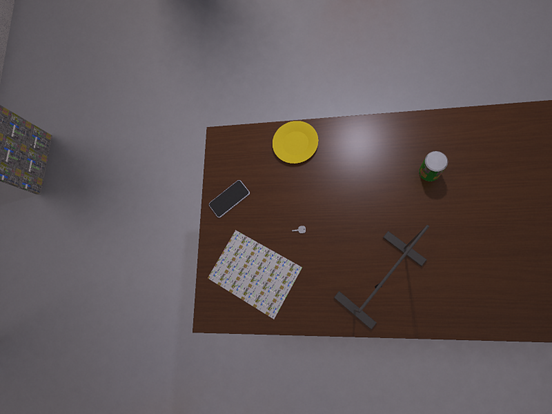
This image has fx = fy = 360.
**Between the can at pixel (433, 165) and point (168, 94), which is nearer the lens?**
The can at pixel (433, 165)

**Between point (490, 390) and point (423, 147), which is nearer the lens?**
Point (423, 147)

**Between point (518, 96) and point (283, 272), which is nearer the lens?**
Point (283, 272)

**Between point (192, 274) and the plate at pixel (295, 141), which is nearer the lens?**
The plate at pixel (295, 141)

